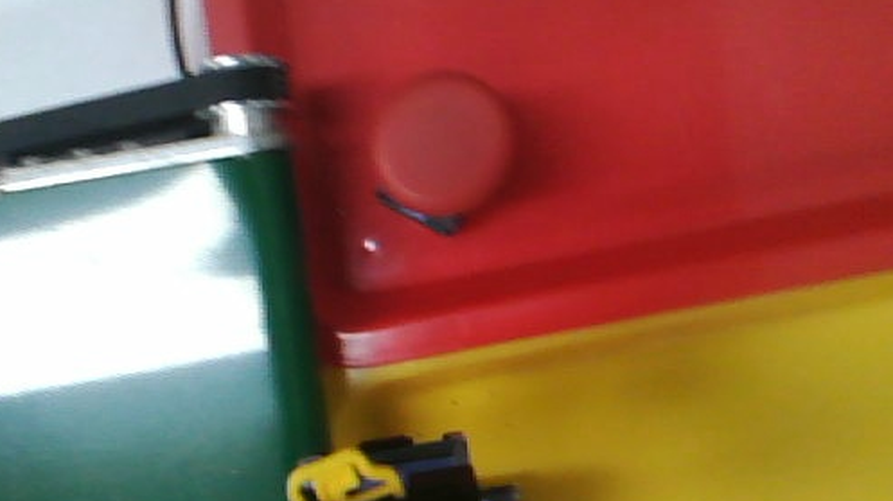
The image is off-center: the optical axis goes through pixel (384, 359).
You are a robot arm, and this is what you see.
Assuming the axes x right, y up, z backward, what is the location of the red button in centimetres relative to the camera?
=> (1.6, 5.8, -23.0)
